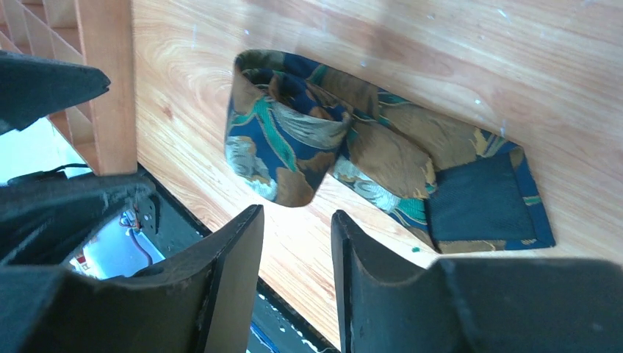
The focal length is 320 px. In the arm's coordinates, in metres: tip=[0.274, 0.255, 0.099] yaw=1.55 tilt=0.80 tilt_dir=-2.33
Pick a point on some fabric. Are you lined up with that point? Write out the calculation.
Fabric: pixel (317, 124)
Where the gripper would land if it went straight down: (366, 170)
Offset right in the picture ≈ -0.011 m
Offset up in the picture ≈ 0.035 m
Picture right, in the arm's axes = (cos(yaw), sin(yaw)) = (cos(1.55), sin(1.55)) = (0.021, 1.000)
Picture up, in the arm's axes = (-sin(yaw), cos(yaw)) = (-1.000, 0.021)
Move = offset right × picture right + offset up × picture up = -0.011 × (0.021, 1.000) + 0.035 × (-1.000, 0.021) = (-0.035, -0.010) m
New position = tip + move = (0.274, 0.255) + (-0.035, -0.010) = (0.239, 0.245) m
Distance to move = √((-0.035)² + (-0.010)²) = 0.036 m
Lined up (within 0.02 m)? 0.036 ≥ 0.02, so no
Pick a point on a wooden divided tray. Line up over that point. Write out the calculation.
Wooden divided tray: pixel (81, 33)
Where the gripper would land if it went straight down: (366, 170)
Offset right in the picture ≈ -0.305 m
Offset up in the picture ≈ 0.093 m
Picture right, in the arm's axes = (cos(yaw), sin(yaw)) = (cos(1.55), sin(1.55)) = (0.021, 1.000)
Picture up, in the arm's axes = (-sin(yaw), cos(yaw)) = (-1.000, 0.021)
Move = offset right × picture right + offset up × picture up = -0.305 × (0.021, 1.000) + 0.093 × (-1.000, 0.021) = (-0.099, -0.303) m
New position = tip + move = (0.274, 0.255) + (-0.099, -0.303) = (0.175, -0.048) m
Distance to move = √((-0.099)² + (-0.303)²) = 0.319 m
Already lined up (within 0.02 m)? 0.319 ≥ 0.02, so no
